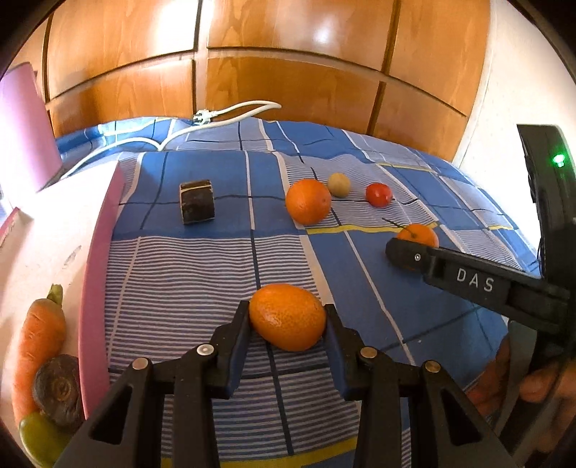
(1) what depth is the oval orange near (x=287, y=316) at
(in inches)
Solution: roughly 3.9 inches
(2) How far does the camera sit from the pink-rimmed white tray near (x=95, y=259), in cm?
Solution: roughly 10.2 centimeters
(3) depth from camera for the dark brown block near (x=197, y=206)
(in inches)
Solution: roughly 6.1 inches
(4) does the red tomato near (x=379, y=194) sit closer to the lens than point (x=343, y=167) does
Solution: yes
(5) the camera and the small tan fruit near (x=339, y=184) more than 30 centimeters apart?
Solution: no
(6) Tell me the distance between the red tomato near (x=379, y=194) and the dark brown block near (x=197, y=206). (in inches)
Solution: roughly 7.1 inches
